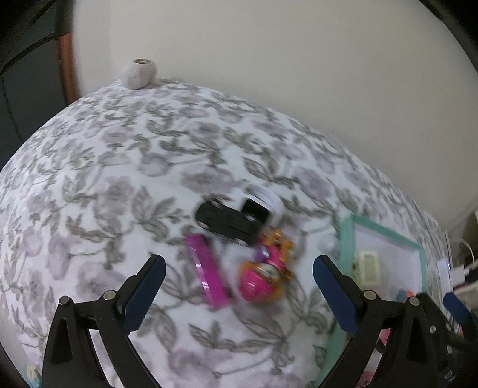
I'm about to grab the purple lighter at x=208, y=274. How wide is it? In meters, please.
0.020 metres
